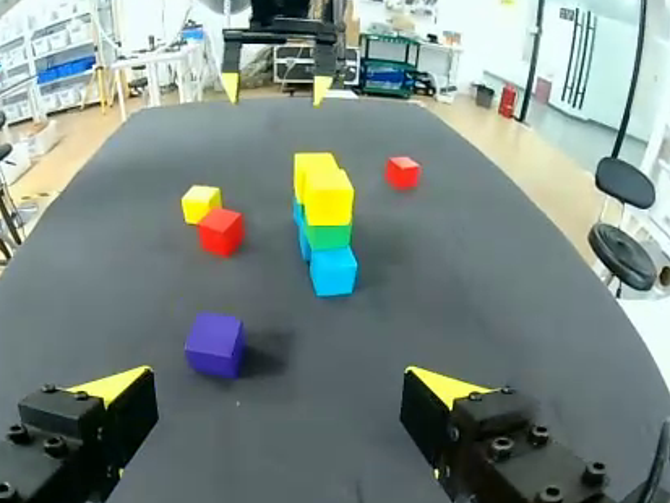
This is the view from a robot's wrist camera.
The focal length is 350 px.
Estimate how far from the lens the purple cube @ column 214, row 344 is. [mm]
190
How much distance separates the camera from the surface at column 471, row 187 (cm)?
45.4
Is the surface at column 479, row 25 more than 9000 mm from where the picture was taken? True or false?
False.
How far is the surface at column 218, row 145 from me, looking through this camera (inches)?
19.3
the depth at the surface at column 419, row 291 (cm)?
28.7
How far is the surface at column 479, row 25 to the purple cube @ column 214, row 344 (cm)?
533.2
